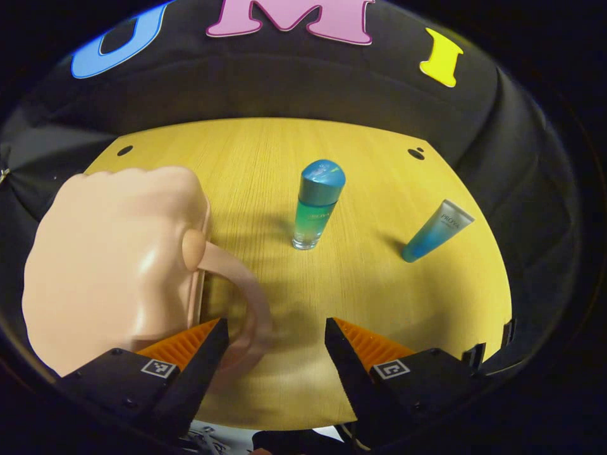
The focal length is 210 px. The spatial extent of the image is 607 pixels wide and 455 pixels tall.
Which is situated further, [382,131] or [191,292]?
[382,131]

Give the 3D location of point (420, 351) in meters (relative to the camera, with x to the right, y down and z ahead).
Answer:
(0.172, 0.193, 0.198)

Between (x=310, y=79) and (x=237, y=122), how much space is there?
0.784 feet

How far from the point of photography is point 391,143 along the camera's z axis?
19.75 inches

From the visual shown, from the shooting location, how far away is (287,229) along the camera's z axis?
29.3 centimetres

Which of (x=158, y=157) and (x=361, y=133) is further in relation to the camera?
(x=361, y=133)

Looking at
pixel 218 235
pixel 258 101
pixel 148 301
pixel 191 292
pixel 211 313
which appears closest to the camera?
pixel 148 301

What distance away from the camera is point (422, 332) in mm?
216

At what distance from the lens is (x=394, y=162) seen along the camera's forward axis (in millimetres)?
446

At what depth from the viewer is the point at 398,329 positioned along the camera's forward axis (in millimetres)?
219

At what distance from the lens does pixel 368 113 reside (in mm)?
477

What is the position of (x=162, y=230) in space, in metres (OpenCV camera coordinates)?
(-0.098, 0.002, 0.118)

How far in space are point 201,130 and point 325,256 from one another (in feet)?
1.576

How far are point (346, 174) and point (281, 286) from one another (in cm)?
27.1

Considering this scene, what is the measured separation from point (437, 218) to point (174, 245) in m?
0.263

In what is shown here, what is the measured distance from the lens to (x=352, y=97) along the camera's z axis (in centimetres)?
42.3

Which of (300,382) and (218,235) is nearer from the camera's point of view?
(300,382)

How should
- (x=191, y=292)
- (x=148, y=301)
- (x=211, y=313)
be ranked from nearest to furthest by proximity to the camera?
(x=148, y=301)
(x=191, y=292)
(x=211, y=313)

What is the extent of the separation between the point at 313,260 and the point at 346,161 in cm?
26.7

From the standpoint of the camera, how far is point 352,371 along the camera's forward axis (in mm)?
81

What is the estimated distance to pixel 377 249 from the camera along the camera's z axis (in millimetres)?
290

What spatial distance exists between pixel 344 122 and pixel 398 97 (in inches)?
7.59

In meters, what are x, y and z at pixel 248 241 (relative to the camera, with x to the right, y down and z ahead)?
(-0.075, 0.021, 0.273)
